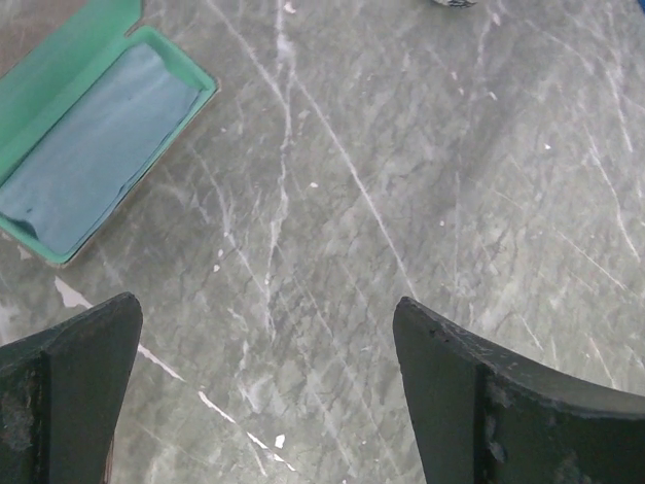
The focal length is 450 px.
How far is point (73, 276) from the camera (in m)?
0.275
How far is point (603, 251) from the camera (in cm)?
38.9
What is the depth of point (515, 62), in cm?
39.4
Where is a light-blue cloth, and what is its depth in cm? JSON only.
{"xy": [85, 164], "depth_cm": 27.4}
